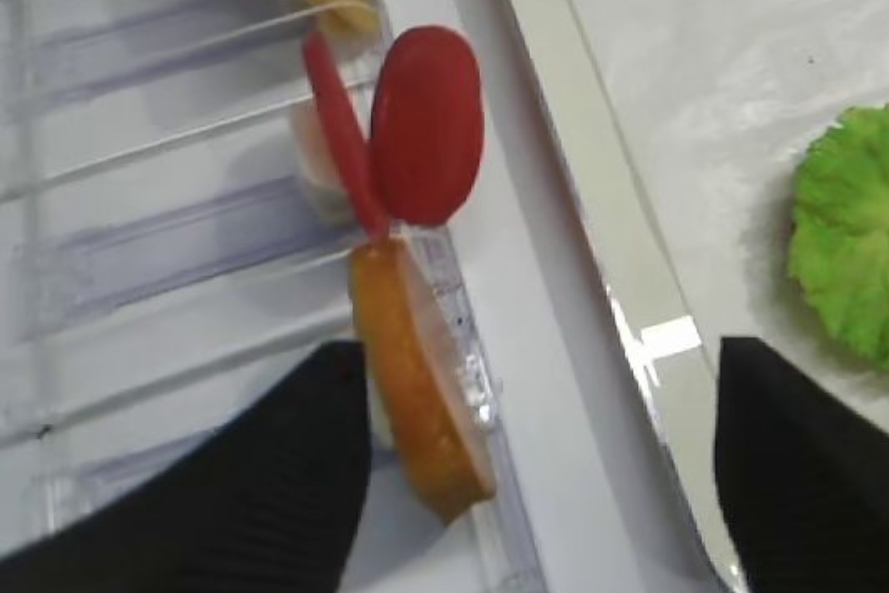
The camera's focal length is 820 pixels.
Please estimate the fingertips' distance from the tray at pixel (680, 187). Don't use digits.
=> Twenty-five centimetres
